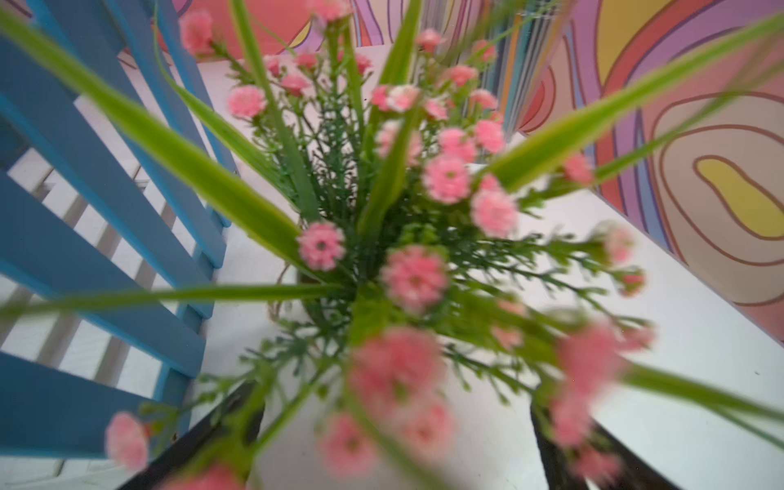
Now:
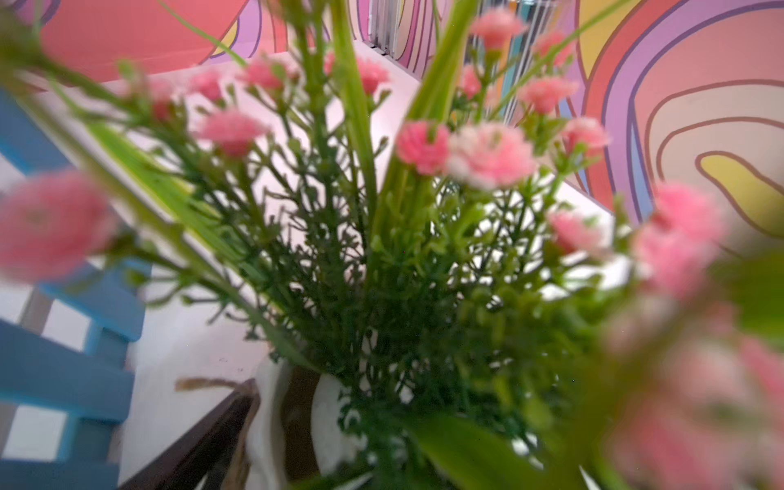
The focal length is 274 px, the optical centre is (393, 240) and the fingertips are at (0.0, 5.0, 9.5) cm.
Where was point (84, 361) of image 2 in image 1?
[192, 263]
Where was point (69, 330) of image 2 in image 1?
[185, 241]
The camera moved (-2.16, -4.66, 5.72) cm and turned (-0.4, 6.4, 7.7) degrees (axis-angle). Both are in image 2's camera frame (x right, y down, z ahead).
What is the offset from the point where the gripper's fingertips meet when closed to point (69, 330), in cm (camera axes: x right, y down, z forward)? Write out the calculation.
In image 1: (185, 241)
Lens distortion: small, but non-square pixels can throw off triangulation
Depth ~ 13.8 cm
Right of the camera ~ -16.4 cm
Down from the camera ~ 4.3 cm
Offset = (right, down, depth) - fingertips = (-16.4, 4.3, 13.8) - (0.0, 5.0, 9.5) = (-16.4, -0.7, 4.3) cm
If I closed now, would that point be between the fingertips? no
